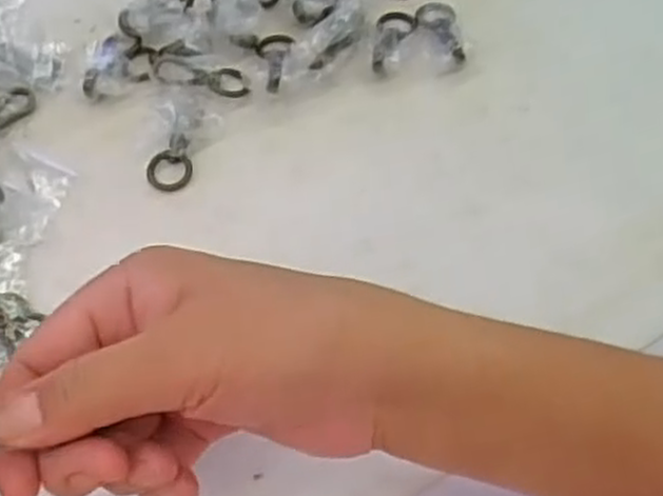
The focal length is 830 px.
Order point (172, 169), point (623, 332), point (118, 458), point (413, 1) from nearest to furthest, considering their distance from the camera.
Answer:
1. point (118, 458)
2. point (623, 332)
3. point (172, 169)
4. point (413, 1)

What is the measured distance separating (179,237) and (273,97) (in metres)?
0.095

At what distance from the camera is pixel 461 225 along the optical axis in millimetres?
408

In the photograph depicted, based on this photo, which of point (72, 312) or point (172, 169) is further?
point (172, 169)

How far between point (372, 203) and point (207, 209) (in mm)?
82

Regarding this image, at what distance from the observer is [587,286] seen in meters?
0.391

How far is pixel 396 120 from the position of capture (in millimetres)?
435

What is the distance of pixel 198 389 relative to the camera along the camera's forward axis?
0.247 meters

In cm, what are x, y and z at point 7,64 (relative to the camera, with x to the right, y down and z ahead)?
(-17.1, -9.7, 43.7)

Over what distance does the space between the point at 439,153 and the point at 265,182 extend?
90 mm

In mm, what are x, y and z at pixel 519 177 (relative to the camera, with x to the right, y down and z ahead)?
(95, -36, 422)

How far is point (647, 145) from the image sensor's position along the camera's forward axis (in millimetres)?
430

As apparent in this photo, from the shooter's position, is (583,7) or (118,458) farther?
(583,7)

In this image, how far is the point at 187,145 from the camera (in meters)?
0.420

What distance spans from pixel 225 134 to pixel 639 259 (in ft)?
0.703

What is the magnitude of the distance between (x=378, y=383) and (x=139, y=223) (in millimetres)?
188

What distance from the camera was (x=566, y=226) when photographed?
0.408 metres

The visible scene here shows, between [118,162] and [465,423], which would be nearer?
[465,423]

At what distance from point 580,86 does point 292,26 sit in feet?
0.528

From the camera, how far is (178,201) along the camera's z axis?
41.2 cm

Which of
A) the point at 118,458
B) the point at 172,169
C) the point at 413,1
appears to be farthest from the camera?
the point at 413,1

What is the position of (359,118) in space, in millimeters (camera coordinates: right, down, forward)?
(15, -68, 436)

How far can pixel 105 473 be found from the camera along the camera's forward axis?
0.264m
